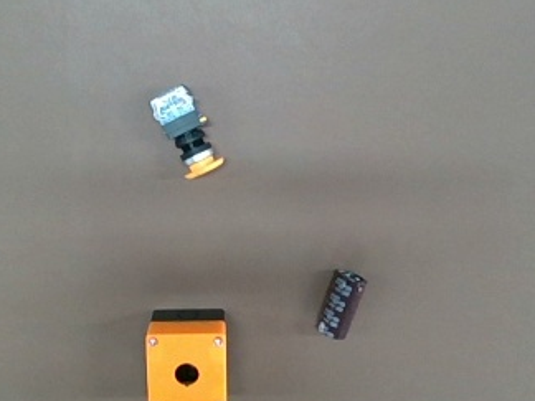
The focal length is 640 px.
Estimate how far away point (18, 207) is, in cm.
60.5
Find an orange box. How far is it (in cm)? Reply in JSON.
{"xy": [184, 339], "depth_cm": 57.3}
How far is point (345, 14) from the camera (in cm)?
57.0
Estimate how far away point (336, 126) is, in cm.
59.2
